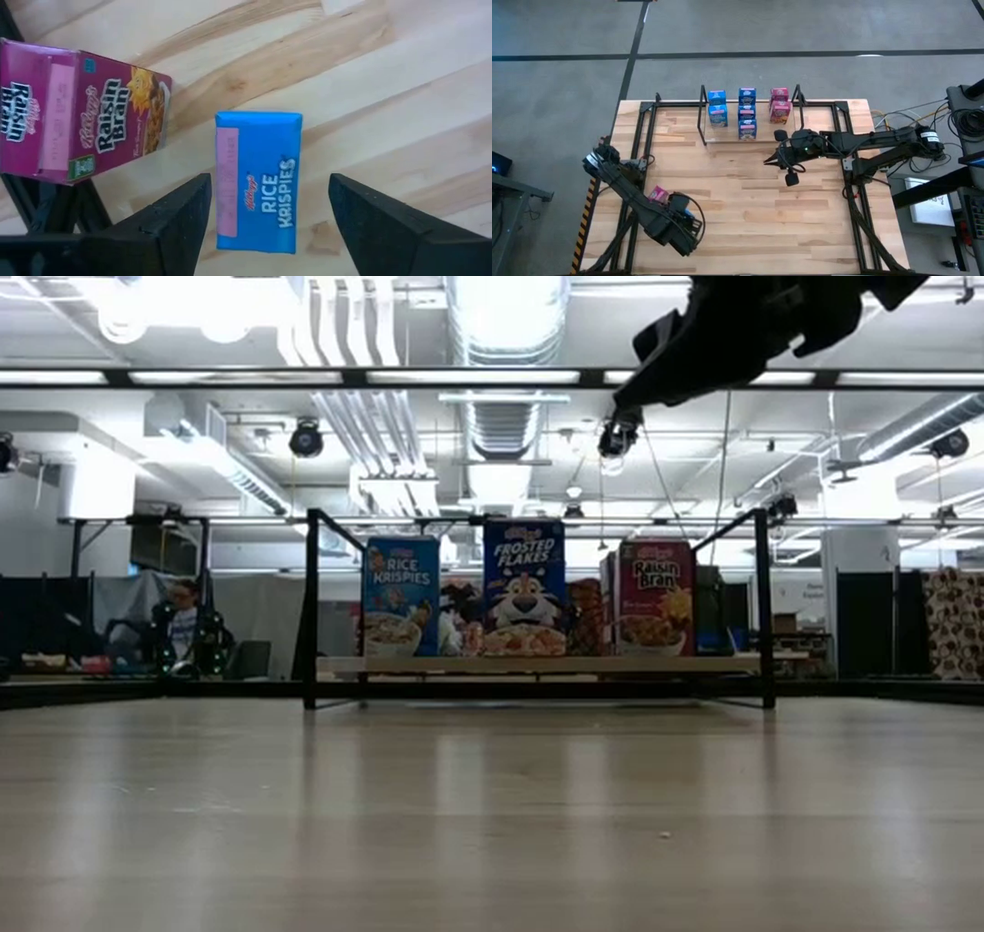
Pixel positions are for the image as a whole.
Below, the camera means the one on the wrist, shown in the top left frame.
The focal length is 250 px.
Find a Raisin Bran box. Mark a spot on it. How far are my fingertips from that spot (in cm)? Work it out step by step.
Where the fingertips would meet: pixel (271, 184), depth: about 11.0 cm
Raisin Bran box: pixel (77, 114), depth: about 12.9 cm
Forward = object depth - fingertip depth = 12.9 - 11.0 = 1.9 cm
Right of the fingertips: about -9.9 cm
Down from the fingertips: about -3.3 cm
Distance = sqrt(forward^2 + right^2 + down^2) = sqrt(1.9^2 + (-9.9)^2 + (-3.3)^2) = 10.6 cm
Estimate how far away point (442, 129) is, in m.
0.222
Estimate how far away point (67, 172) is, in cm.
12.9
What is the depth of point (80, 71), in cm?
12.6
